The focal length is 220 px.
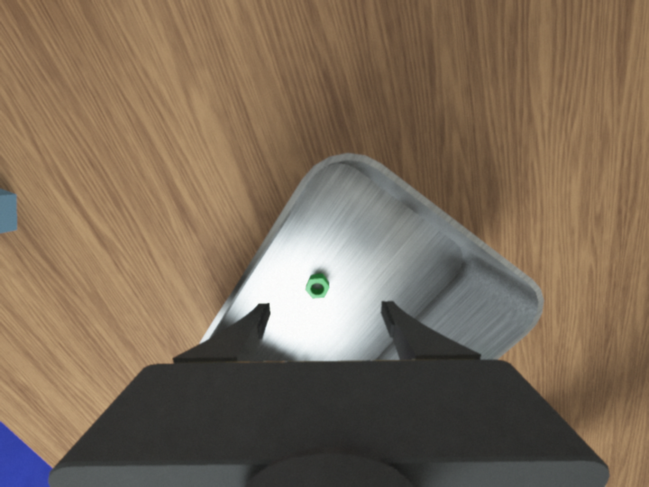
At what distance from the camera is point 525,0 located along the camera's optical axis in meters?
0.14

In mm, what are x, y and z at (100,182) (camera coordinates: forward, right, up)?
(178, -178, 48)

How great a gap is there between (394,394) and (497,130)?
0.19m

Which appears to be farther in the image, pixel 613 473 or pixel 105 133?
pixel 613 473

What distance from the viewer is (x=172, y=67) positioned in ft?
0.51

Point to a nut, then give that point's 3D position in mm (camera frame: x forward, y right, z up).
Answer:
(315,291), at (200, -8, -43)

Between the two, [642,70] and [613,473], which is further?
[613,473]

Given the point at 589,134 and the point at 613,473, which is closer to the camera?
the point at 589,134

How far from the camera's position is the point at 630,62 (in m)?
0.15

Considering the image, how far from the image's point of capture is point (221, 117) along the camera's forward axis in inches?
6.44

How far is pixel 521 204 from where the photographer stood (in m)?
0.18

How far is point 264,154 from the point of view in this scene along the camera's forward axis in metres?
0.17

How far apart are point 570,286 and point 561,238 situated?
0.169 feet

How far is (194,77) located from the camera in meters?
0.16

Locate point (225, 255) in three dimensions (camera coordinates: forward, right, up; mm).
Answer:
(198, -87, -11)

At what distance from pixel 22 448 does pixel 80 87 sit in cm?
64.8

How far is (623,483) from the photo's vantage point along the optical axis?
0.982ft

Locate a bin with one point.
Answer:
(375, 269)

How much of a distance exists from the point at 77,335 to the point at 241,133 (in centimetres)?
26.1
